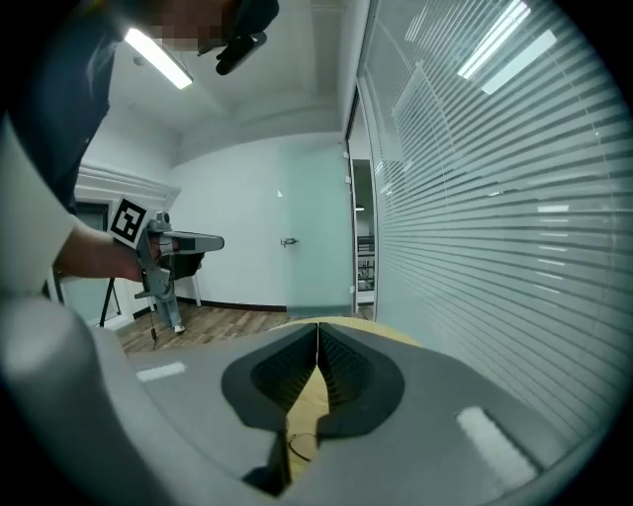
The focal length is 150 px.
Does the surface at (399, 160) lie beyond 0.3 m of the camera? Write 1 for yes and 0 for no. 1
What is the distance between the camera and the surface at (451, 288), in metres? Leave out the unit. 0.34
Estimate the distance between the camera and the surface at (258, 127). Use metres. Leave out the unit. 1.70
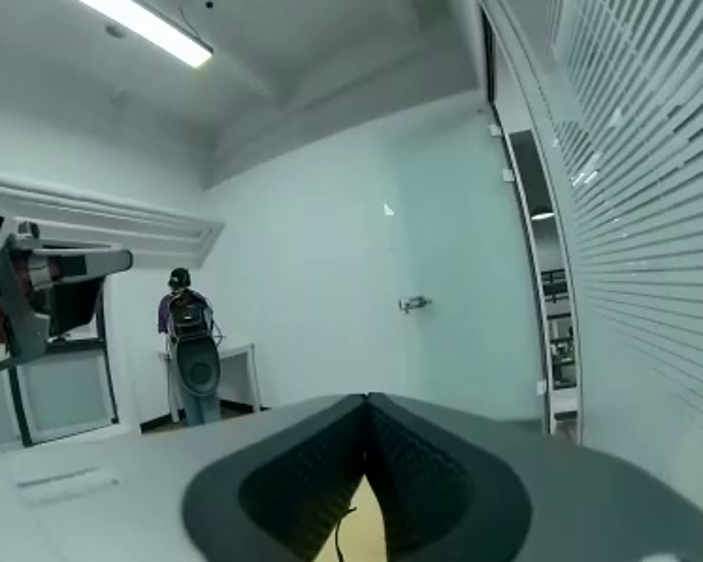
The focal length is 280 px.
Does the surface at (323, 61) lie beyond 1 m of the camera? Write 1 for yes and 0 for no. 1
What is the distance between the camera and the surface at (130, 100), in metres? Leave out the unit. 2.21
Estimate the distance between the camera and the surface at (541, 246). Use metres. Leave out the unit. 1.77
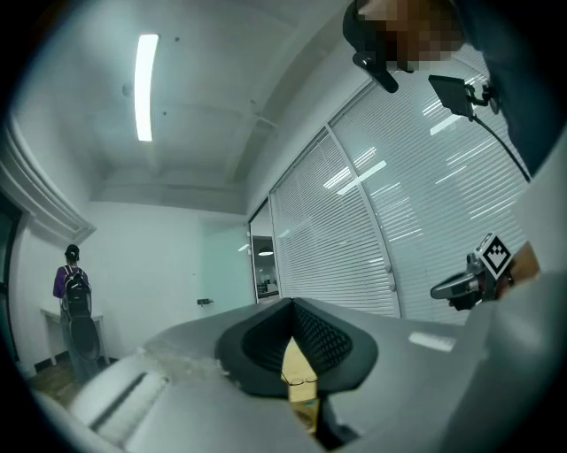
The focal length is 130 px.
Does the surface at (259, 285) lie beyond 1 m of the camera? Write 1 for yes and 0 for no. 1
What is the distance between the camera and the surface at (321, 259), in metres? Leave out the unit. 0.99
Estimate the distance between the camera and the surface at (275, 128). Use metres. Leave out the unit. 1.71
